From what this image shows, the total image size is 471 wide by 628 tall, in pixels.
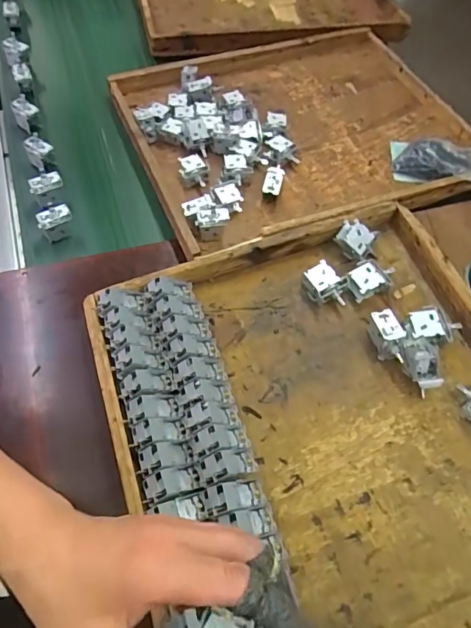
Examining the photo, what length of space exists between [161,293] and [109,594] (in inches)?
11.71

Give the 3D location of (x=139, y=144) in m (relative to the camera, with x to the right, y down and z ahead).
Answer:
(-0.140, -0.247, 0.663)

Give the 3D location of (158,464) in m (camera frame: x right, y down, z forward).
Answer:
(-0.067, 0.131, 0.402)

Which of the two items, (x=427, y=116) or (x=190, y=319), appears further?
(x=427, y=116)

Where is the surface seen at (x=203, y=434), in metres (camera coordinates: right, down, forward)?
(-0.029, 0.109, 0.419)

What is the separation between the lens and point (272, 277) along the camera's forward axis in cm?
54.5

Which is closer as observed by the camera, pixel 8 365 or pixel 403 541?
pixel 403 541

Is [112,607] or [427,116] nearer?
[112,607]

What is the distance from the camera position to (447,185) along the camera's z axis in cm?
63.0

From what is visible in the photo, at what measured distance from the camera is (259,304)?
529 mm

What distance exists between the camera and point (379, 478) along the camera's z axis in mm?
436

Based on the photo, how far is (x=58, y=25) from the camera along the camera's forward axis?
0.851 meters

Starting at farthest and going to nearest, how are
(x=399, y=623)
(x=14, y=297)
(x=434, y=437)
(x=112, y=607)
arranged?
(x=14, y=297), (x=434, y=437), (x=399, y=623), (x=112, y=607)

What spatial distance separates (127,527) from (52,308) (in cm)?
34.4

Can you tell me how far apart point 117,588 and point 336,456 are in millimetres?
269

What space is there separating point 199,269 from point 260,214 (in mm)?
150

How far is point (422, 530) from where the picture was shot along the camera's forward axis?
41.6cm

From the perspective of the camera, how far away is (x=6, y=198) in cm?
61.5

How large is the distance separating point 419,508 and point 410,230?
0.984 ft

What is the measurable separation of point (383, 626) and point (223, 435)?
0.199 m

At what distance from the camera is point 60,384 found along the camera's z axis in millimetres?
492

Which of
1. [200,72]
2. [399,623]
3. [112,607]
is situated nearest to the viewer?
[112,607]

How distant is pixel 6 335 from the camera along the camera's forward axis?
0.516 metres
